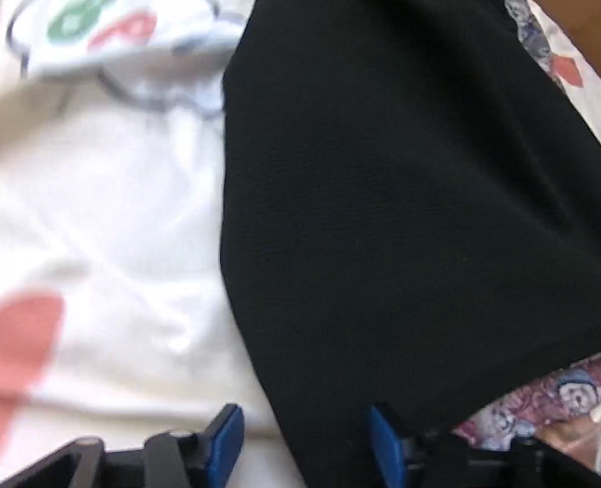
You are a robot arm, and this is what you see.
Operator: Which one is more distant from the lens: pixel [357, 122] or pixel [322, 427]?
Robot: pixel [357, 122]
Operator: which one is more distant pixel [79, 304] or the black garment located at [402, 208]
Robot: black garment located at [402, 208]
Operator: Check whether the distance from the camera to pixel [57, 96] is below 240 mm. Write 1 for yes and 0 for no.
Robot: 1
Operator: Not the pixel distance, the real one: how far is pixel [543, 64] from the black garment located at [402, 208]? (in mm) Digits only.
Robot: 345
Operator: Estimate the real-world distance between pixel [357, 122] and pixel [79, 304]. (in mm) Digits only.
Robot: 148
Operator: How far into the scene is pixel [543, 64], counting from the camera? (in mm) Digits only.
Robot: 381
